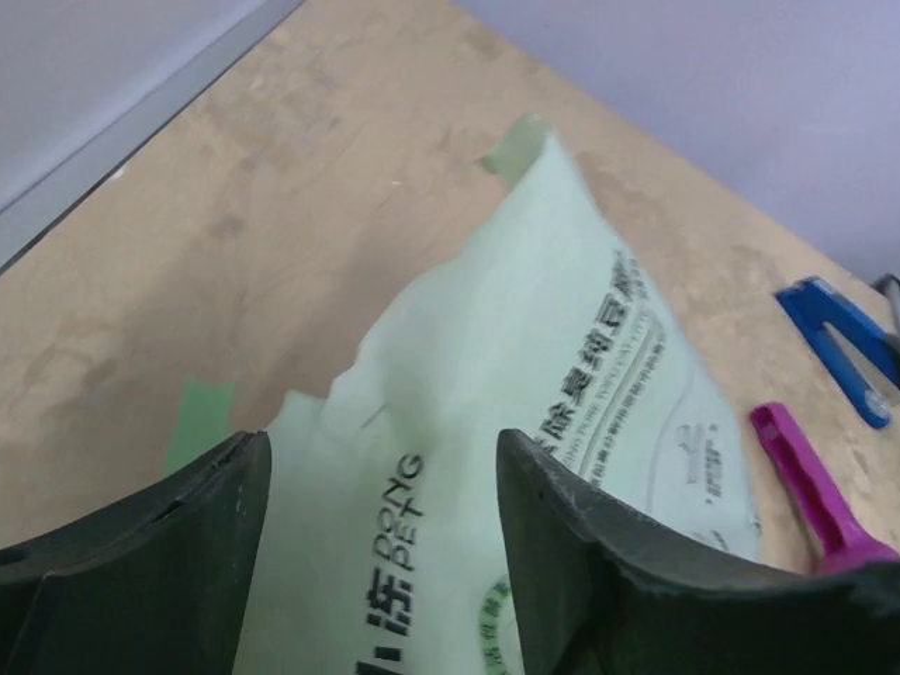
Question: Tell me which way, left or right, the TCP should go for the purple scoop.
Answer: right

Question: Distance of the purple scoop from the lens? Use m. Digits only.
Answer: 0.427

